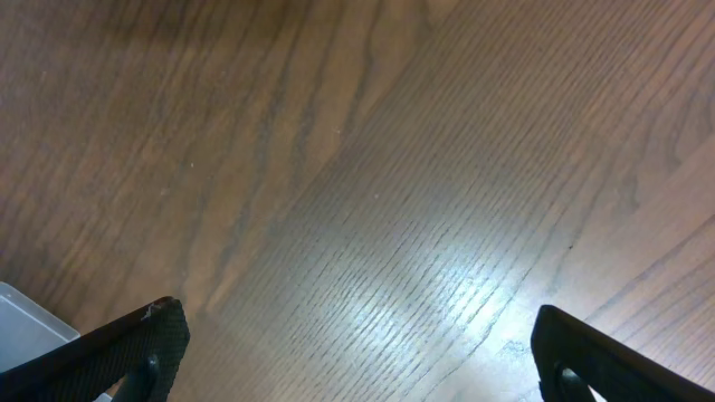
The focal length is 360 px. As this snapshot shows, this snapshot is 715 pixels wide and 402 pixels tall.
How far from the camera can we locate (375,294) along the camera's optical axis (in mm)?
239

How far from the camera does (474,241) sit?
0.234 meters

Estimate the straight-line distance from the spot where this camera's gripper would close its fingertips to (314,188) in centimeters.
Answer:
13.3

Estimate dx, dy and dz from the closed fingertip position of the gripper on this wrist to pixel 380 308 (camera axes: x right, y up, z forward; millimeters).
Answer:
(18, -38, 147)

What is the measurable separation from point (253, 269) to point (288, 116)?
98 millimetres

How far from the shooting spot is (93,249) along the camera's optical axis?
220mm

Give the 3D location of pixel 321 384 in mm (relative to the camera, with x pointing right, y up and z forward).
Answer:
(-23, -131, 255)

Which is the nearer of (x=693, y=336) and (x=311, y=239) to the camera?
(x=311, y=239)

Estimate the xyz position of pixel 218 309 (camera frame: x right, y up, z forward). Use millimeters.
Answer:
(-88, -72, 235)

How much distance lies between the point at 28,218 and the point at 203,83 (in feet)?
0.440

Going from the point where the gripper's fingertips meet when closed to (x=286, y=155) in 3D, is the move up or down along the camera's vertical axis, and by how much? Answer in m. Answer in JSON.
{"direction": "up", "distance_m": 0.061}

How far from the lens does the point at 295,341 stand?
244 millimetres

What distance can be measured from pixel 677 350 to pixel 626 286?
7.4cm

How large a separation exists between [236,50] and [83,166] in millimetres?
112

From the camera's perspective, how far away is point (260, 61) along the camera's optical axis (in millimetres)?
199

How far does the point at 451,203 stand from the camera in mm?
227

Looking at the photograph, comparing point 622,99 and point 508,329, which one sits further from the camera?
point 508,329

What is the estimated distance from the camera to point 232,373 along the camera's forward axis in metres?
0.248

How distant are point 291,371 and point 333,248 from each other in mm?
96

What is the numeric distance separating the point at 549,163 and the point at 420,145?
0.271ft

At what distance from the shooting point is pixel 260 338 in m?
0.242

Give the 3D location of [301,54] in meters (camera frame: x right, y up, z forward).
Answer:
(-0.029, 0.080, 0.199)

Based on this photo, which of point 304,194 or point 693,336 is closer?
point 304,194

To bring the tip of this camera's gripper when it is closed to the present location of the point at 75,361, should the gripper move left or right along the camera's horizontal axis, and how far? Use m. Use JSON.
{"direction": "left", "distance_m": 0.047}

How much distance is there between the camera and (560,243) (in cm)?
23.9
